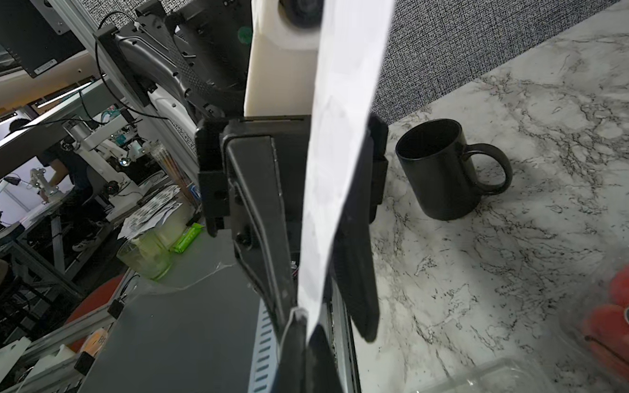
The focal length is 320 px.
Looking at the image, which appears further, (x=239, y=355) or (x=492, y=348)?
(x=239, y=355)

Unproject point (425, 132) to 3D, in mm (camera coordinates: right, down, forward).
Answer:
(157, -88, 448)

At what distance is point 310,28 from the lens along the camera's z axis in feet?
0.37

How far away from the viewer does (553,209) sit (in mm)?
369

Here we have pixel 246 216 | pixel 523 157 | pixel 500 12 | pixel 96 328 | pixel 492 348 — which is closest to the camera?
pixel 246 216

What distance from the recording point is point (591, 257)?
315mm

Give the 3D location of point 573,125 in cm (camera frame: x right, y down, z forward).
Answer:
(36.1, -9.5, 44.2)

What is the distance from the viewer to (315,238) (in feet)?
0.30

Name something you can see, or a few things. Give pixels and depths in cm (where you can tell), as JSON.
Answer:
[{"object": "black mug", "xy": [444, 172], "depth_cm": 39.2}, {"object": "white sticker sheet", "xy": [350, 86]}]

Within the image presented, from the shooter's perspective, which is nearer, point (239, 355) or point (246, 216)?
point (246, 216)

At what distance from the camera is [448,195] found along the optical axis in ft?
1.35

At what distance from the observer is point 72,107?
0.76 meters

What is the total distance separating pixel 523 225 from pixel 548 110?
0.750 ft

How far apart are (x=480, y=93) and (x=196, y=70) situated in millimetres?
602

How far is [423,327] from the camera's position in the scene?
1.151 feet

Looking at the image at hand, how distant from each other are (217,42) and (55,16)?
85.5 centimetres

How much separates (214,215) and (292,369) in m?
0.11

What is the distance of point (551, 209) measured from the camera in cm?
37.1
